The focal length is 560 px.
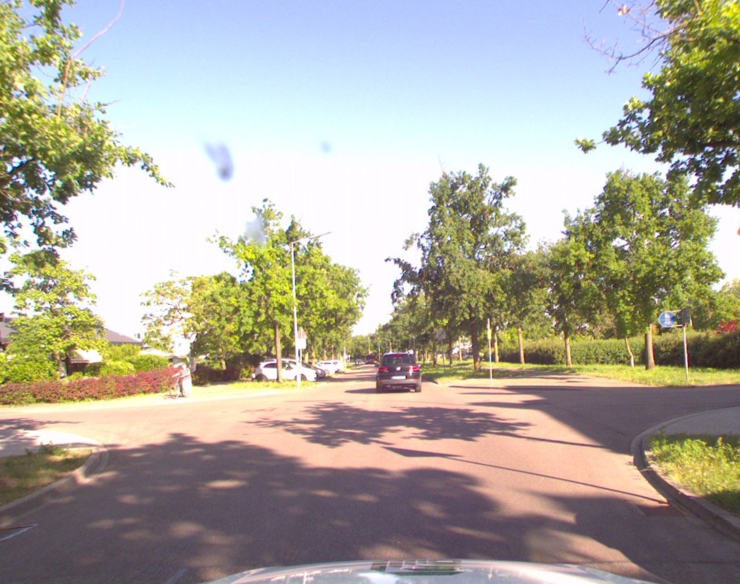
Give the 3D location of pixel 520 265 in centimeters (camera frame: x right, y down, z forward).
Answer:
(953, -158, 3452)

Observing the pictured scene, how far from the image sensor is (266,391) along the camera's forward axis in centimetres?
2813

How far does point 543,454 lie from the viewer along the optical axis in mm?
7513

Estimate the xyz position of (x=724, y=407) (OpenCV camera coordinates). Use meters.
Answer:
(8.32, 2.64, 12.25)

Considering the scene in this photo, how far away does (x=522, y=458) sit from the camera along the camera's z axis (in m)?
7.31

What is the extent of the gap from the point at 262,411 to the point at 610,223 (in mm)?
18501

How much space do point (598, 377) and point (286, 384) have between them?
57.7 ft

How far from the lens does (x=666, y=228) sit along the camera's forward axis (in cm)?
2752

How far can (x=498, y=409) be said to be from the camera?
13336mm

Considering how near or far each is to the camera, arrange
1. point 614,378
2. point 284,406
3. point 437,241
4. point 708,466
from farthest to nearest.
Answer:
1. point 437,241
2. point 614,378
3. point 284,406
4. point 708,466

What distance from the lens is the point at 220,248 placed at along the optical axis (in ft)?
112

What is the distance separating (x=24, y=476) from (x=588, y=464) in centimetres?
780

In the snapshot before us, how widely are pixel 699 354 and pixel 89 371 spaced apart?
37.0 metres

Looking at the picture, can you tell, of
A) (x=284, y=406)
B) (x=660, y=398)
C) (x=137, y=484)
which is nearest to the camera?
(x=137, y=484)

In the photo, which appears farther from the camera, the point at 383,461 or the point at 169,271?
the point at 169,271

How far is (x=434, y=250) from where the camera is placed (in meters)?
31.6

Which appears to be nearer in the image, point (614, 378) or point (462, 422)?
point (462, 422)

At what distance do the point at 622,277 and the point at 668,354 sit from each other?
17496 mm

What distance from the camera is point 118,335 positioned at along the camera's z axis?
1663 inches

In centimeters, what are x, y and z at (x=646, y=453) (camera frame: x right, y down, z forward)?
(370, 212, 700)

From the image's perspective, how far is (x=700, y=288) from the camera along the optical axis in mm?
24145

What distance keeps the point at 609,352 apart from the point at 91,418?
137ft

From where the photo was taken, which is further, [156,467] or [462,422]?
[462,422]
